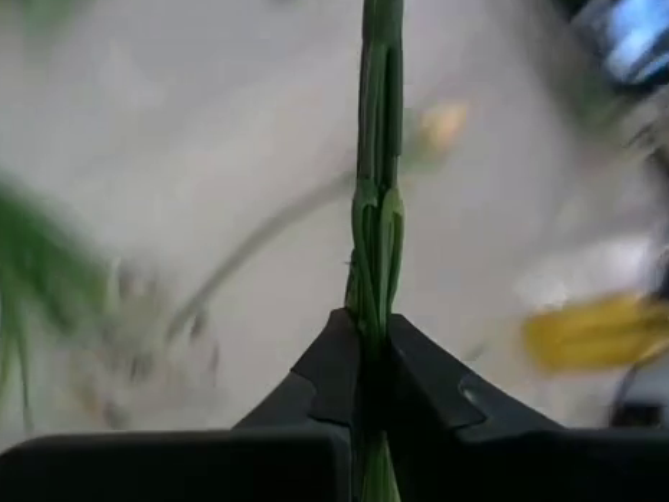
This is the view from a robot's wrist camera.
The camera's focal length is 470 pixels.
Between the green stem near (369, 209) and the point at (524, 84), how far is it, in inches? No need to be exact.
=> 25 inches
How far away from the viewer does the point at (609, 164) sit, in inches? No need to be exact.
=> 29 inches
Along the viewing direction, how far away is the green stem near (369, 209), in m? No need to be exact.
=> 0.10 metres
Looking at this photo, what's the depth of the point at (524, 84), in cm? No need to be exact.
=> 65 centimetres
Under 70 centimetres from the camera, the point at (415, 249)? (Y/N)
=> Y
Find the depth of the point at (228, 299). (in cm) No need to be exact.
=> 31 centimetres
